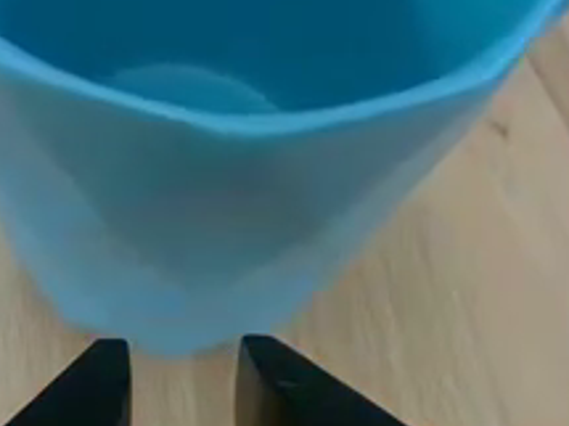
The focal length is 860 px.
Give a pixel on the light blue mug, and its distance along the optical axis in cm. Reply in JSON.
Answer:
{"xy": [220, 33], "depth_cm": 17.8}

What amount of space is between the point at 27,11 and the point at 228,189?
7.0 centimetres

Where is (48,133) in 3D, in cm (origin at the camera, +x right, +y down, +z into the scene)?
(-2.7, -0.9, 9.5)

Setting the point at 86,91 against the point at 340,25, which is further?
the point at 340,25

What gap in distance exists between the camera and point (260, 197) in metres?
0.103

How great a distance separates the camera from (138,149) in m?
0.093

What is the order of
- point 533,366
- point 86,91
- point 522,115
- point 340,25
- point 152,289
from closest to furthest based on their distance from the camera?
point 86,91 < point 152,289 < point 340,25 < point 533,366 < point 522,115

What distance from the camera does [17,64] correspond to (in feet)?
0.285

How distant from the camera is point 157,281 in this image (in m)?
0.130

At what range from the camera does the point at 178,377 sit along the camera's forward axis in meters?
0.172

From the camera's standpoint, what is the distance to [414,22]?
14.8 cm

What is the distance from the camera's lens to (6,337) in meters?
0.168

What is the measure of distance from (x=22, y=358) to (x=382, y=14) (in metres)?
0.095

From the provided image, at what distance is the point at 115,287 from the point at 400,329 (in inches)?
9.02

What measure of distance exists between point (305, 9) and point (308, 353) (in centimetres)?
19.3

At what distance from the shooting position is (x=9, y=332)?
16.9 cm

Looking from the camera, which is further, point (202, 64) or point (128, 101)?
point (202, 64)

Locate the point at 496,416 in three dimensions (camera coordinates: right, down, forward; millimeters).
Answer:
(76, 76, 341)
